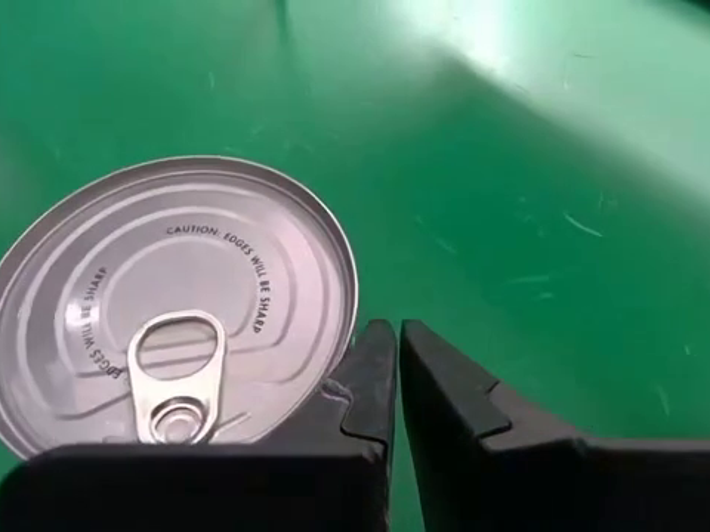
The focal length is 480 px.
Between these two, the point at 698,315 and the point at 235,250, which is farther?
the point at 698,315

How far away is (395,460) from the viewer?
0.507 ft

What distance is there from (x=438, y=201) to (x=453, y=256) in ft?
0.09

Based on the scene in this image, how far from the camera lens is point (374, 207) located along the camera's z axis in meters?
0.21

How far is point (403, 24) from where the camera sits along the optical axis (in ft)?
0.91

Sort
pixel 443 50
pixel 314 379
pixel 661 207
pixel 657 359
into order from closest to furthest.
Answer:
1. pixel 314 379
2. pixel 657 359
3. pixel 661 207
4. pixel 443 50

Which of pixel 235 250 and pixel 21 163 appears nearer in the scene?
pixel 235 250

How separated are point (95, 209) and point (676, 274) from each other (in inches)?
8.32

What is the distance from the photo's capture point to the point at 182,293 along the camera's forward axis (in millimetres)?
113

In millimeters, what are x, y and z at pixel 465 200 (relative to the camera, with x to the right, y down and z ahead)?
(48, -29, 212)

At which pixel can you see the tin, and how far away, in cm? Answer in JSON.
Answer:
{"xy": [170, 319], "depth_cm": 10.8}

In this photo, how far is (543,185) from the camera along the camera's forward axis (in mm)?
218

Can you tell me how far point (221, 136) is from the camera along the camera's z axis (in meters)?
0.23

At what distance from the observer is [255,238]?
122mm

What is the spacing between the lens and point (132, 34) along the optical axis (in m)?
0.27

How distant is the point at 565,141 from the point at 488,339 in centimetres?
11.7

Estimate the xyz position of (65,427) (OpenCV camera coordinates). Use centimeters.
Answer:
(-5.8, 3.2, 9.6)

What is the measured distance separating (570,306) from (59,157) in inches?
9.01
